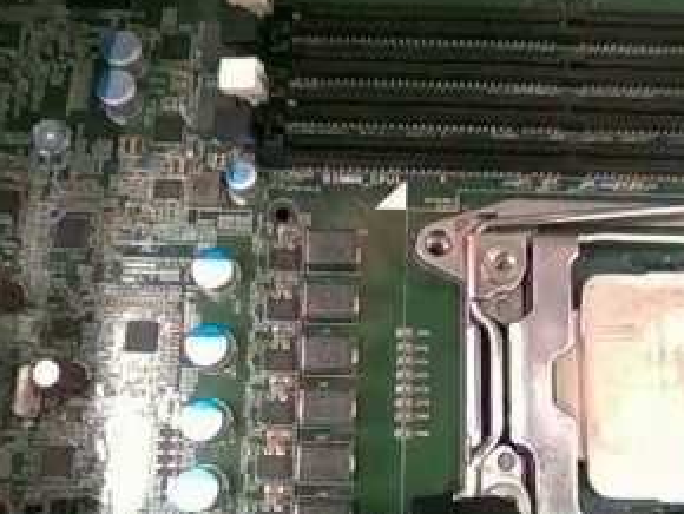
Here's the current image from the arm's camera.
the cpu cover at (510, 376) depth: 0.18 metres
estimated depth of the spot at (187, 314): 0.19 metres
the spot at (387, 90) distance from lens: 0.20 metres
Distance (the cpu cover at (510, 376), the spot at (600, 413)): 0.02 metres
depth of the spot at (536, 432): 0.18 metres
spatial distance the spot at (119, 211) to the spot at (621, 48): 0.11 metres
